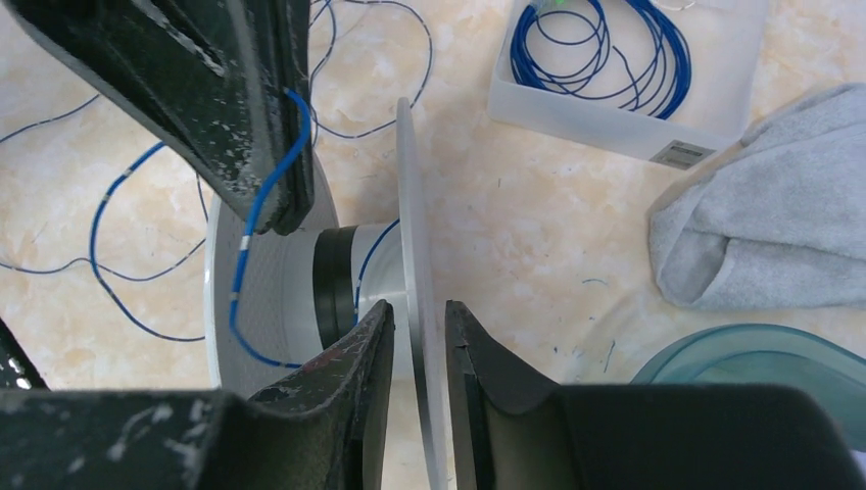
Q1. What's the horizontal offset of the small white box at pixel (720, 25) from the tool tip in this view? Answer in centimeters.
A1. I need to move sideways to line up with the small white box at pixel (720, 25), and the move is 24.2cm to the right.

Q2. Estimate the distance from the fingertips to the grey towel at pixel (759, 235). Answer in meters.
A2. The separation between the fingertips and the grey towel at pixel (759, 235) measures 0.279m.

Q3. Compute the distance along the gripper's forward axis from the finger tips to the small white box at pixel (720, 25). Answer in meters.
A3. The approach-axis offset between the TCP and the small white box at pixel (720, 25) is 0.292m.

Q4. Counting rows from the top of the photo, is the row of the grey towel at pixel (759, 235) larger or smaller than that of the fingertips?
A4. The row number is smaller for the grey towel at pixel (759, 235).

